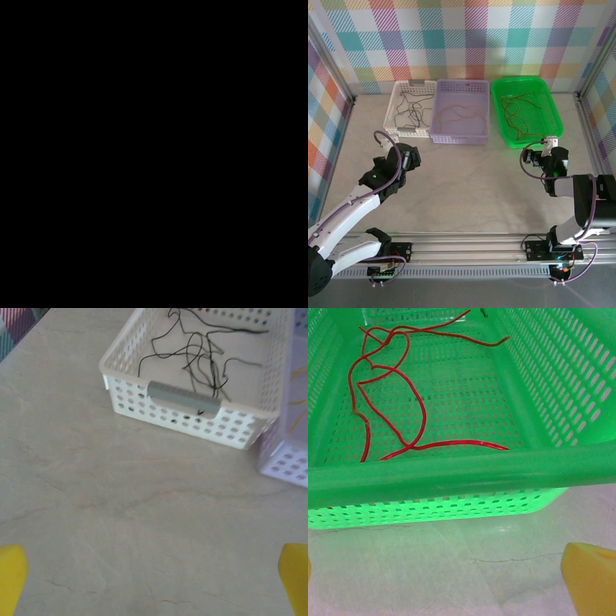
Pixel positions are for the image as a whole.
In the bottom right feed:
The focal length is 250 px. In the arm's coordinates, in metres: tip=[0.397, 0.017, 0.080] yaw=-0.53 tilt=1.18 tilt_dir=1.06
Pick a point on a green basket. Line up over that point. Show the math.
Green basket: pixel (421, 476)
Spot straight below the gripper: (442, 603)
Error right in the image ≈ -0.003 m
Error up in the image ≈ 0.017 m
Image right, in the arm's axes = (cos(yaw), sin(yaw)) = (cos(-0.53), sin(-0.53)) = (0.863, -0.506)
Image up, in the arm's axes = (-sin(yaw), cos(yaw)) = (0.506, 0.863)
Move = error right × image right + error up × image up = -0.003 × (0.863, -0.506) + 0.017 × (0.506, 0.863) = (0.006, 0.016) m
Target = tip + move = (0.397, 0.017) + (0.006, 0.016) = (0.403, 0.033) m
Distance to move = √(0.006² + 0.016²) = 0.017 m
Lined up before the move (within 0.02 m)? 0.017 < 0.02, so yes
